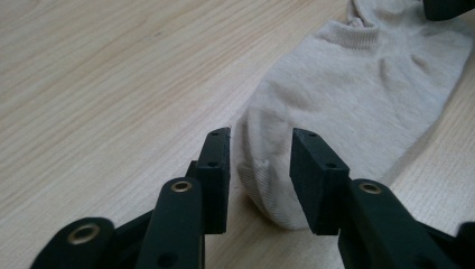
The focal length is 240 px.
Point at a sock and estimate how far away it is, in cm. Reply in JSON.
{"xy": [359, 87], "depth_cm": 14.9}
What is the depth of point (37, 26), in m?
0.196
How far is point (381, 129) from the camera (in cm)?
13.0
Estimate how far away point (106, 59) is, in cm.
17.6
